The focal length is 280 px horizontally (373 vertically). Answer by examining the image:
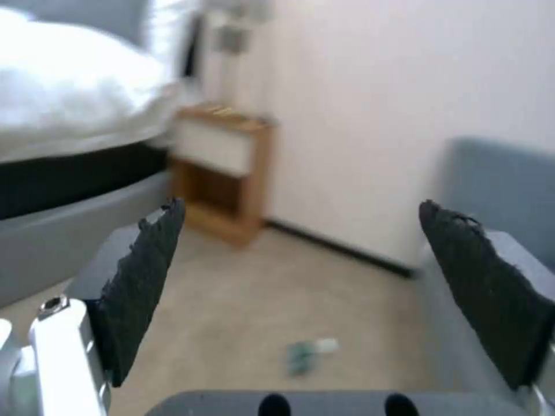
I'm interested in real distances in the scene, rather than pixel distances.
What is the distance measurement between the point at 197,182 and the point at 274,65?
0.61 metres

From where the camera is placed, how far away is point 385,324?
1087mm

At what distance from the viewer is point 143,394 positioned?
0.67m

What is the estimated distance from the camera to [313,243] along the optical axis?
1532 mm

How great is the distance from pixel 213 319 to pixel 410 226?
0.99 meters

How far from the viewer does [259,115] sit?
1.51 metres

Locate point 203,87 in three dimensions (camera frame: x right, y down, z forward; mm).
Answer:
(-415, -511, 1568)

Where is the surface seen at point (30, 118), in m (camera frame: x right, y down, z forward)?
(-0.650, -0.179, 0.731)

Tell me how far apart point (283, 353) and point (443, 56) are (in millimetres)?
1138

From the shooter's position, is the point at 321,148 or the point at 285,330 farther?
the point at 321,148

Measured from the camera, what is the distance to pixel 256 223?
143.7 cm

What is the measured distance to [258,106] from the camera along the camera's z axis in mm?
1499

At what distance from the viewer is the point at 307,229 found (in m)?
1.53

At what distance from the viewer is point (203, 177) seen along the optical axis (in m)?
1.54

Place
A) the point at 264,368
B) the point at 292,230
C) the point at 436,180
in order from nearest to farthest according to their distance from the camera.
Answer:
1. the point at 264,368
2. the point at 436,180
3. the point at 292,230

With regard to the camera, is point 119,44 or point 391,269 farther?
point 391,269

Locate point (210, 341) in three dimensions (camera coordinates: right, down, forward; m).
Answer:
(-0.204, 0.302, 0.851)

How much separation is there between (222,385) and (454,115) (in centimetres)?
123.8

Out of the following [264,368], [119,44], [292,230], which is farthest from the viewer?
[292,230]

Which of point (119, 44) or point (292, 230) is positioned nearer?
point (119, 44)

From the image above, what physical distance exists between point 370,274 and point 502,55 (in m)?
0.89

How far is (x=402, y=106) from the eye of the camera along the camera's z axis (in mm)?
1289

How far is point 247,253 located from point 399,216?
0.76 m
